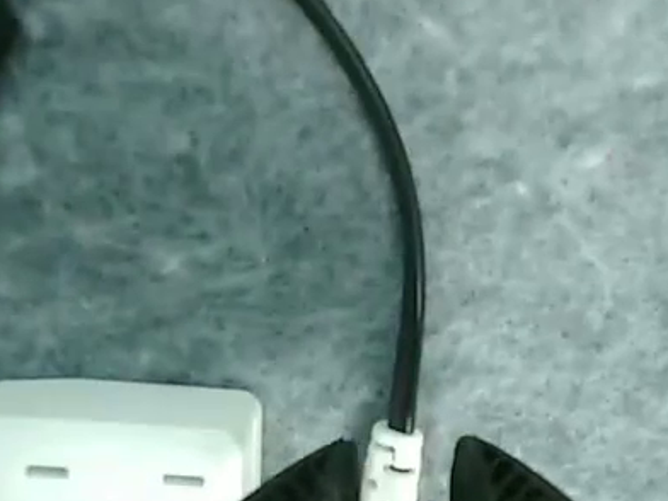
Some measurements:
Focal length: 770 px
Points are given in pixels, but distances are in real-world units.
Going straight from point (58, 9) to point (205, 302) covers 5.0 cm.
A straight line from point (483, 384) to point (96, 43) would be 8.4 cm long.
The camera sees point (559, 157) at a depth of 12.3 cm.
